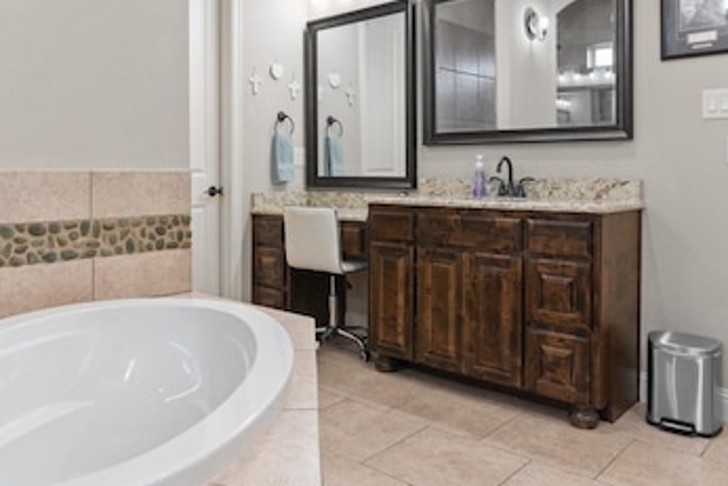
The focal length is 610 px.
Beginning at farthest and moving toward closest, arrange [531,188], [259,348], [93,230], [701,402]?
[531,188]
[701,402]
[93,230]
[259,348]

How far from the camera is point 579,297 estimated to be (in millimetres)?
2339

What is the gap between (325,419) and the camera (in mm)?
2448

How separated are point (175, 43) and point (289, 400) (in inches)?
58.6

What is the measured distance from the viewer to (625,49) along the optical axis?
8.49 feet

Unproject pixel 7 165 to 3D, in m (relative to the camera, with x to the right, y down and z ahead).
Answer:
(-1.03, -0.23, 1.67)

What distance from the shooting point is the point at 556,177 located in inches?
112

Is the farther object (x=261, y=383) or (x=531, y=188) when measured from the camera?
(x=531, y=188)

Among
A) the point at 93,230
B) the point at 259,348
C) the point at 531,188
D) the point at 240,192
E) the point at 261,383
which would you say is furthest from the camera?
the point at 240,192

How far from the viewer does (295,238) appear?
316 centimetres

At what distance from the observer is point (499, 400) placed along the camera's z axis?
8.77 ft

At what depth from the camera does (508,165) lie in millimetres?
2972

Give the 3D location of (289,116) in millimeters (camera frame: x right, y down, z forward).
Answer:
(-471, -793, 3698)

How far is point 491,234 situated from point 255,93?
1732mm

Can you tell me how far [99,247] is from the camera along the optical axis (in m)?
1.92

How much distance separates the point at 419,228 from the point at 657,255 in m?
0.99

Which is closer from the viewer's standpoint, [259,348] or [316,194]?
[259,348]

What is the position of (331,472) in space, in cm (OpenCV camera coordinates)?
(-11, 74, 204)

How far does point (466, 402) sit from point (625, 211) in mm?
1020

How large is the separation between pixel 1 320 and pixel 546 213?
6.16 feet

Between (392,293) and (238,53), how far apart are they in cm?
164

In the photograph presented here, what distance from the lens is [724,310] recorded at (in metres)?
2.47

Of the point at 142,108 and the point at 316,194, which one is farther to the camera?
the point at 316,194
